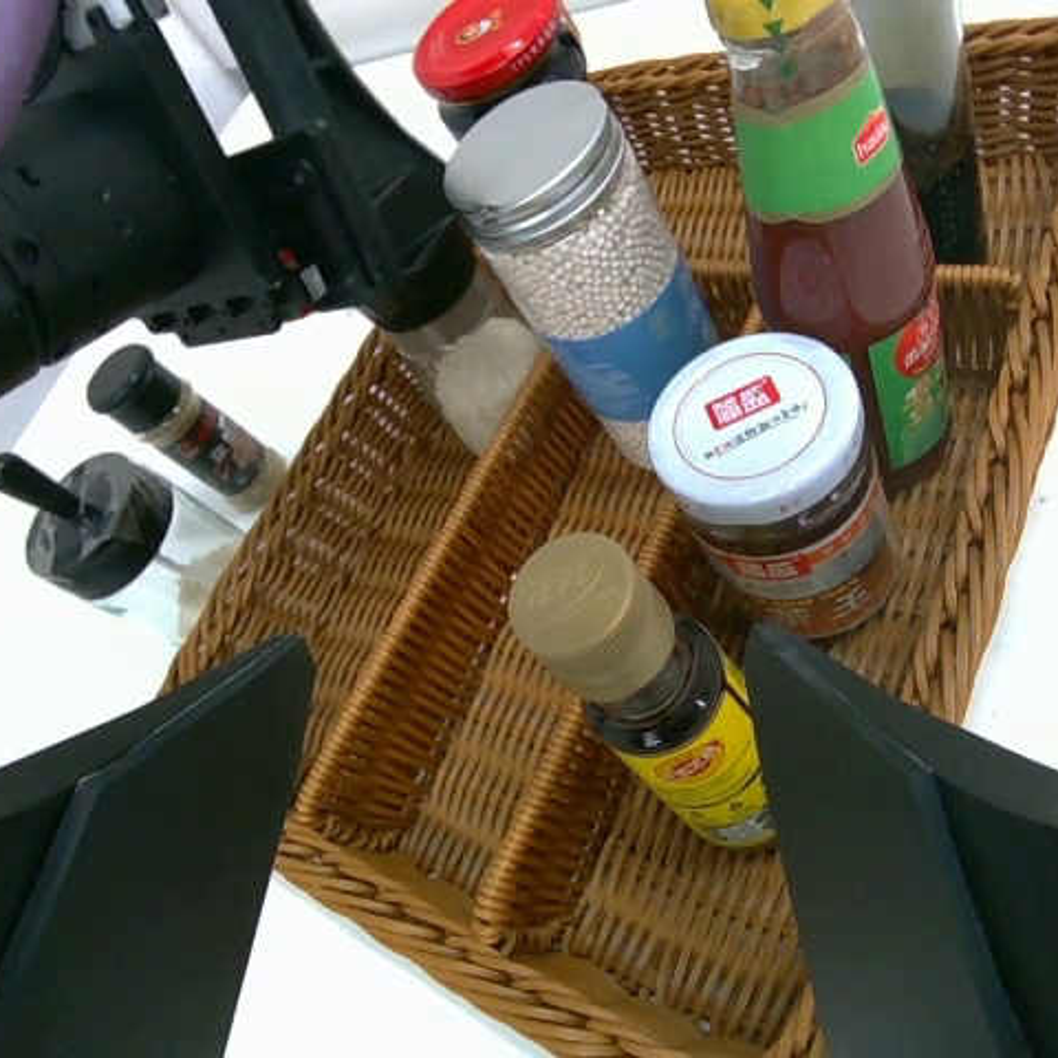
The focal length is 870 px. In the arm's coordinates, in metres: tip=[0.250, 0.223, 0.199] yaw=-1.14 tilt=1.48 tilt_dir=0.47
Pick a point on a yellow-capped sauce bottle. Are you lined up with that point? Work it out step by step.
Yellow-capped sauce bottle: at (662, 693)
Where the gripper would land if lowered vertically: (698, 796)
Gap right in the picture ≈ 0.006 m (measured in the arm's xy plane; from this camera angle, the point appears left of the landing spot)
Gap up in the picture ≈ 0.011 m
Picture right, in the arm's axes = (cos(yaw), sin(yaw)) = (cos(-1.14), sin(-1.14)) = (0.418, -0.909)
Picture up, in the arm's axes = (-sin(yaw), cos(yaw)) = (0.909, 0.418)
Move = gap right · picture right + gap up · picture up = 0.006 · (0.418, -0.909) + 0.011 · (0.909, 0.418) = (0.013, -0.001) m
Target = tip + move = (0.250, 0.223) + (0.013, -0.001) = (0.263, 0.222) m
Distance to move = √(0.013² + (-0.001)²) = 0.013 m
Lined up (within 0.02 m)? 0.013 < 0.02, so yes
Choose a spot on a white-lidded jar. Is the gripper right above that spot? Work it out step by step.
White-lidded jar: at (759, 441)
Where the gripper would land if lowered vertically: (698, 796)
Gap right in the picture ≈ 0.033 m
Gap up in the picture ≈ 0.089 m
Picture right, in the arm's axes = (cos(yaw), sin(yaw)) = (cos(-1.14), sin(-1.14)) = (0.418, -0.909)
Picture up, in the arm's axes = (-sin(yaw), cos(yaw)) = (0.909, 0.418)
Move = gap right · picture right + gap up · picture up = 0.033 · (0.418, -0.909) + 0.089 · (0.909, 0.418) = (0.095, 0.007) m
Target = tip + move = (0.250, 0.223) + (0.095, 0.007) = (0.345, 0.230) m
Distance to move = √(0.095² + 0.007²) = 0.095 m
Lined up (within 0.02 m)? 0.095 ≥ 0.02, so no
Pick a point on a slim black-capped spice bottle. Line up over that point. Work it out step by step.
Slim black-capped spice bottle: at (137, 391)
Where the gripper would land if lowered vertically: (698, 796)
Gap right in the picture ≈ -0.250 m
Gap up in the picture ≈ 0.228 m
Picture right, in the arm's axes = (cos(yaw), sin(yaw)) = (cos(-1.14), sin(-1.14)) = (0.418, -0.909)
Picture up, in the arm's axes = (-sin(yaw), cos(yaw)) = (0.909, 0.418)
Move = gap right · picture right + gap up · picture up = -0.250 · (0.418, -0.909) + 0.228 · (0.909, 0.418) = (0.103, 0.323) m
Target = tip + move = (0.250, 0.223) + (0.103, 0.323) = (0.353, 0.546) m
Distance to move = √(0.103² + 0.323²) = 0.339 m
Lined up before moving (within 0.02 m)? 0.339 ≥ 0.02, so no
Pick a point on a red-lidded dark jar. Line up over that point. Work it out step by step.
Red-lidded dark jar: at (490, 49)
Where the gripper would land if lowered vertically: (698, 796)
Gap right in the picture ≈ -0.032 m
Gap up in the picture ≈ 0.279 m
Picture right, in the arm's axes = (cos(yaw), sin(yaw)) = (cos(-1.14), sin(-1.14)) = (0.418, -0.909)
Picture up, in the arm's axes = (-sin(yaw), cos(yaw)) = (0.909, 0.418)
Move = gap right · picture right + gap up · picture up = -0.032 · (0.418, -0.909) + 0.279 · (0.909, 0.418) = (0.240, 0.146) m
Target = tip + move = (0.250, 0.223) + (0.240, 0.146) = (0.490, 0.369) m
Distance to move = √(0.240² + 0.146²) = 0.281 m
Lined up before moving (within 0.02 m)? 0.281 ≥ 0.02, so no
